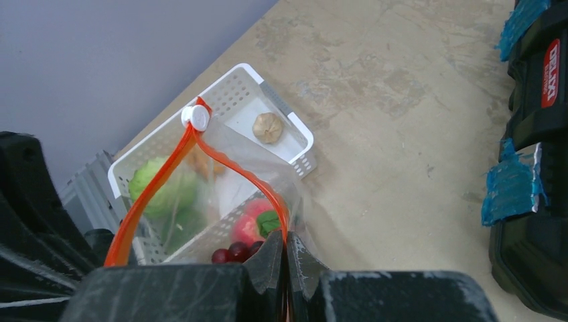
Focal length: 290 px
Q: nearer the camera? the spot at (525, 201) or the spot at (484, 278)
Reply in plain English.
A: The spot at (525, 201) is nearer the lens.
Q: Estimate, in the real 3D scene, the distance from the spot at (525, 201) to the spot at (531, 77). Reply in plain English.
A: Somewhere around 15.2 centimetres.
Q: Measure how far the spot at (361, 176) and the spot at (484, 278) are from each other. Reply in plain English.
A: 20.0 centimetres or so.
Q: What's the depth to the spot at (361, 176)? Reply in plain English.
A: 44.3 centimetres, roughly.
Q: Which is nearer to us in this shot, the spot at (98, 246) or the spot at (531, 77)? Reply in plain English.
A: Pretty sure it's the spot at (531, 77).
